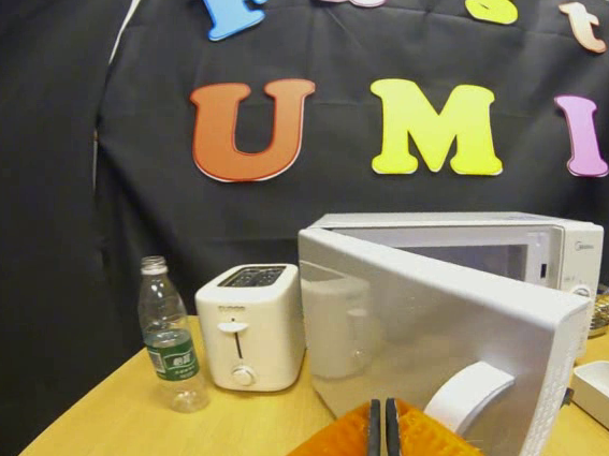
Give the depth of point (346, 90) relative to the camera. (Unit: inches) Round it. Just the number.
31
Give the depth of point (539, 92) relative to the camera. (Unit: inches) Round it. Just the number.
29
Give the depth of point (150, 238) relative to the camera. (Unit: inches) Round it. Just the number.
31
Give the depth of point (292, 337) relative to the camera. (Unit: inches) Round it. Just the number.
18
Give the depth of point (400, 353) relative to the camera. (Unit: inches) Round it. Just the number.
7
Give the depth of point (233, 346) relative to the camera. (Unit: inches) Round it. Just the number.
16
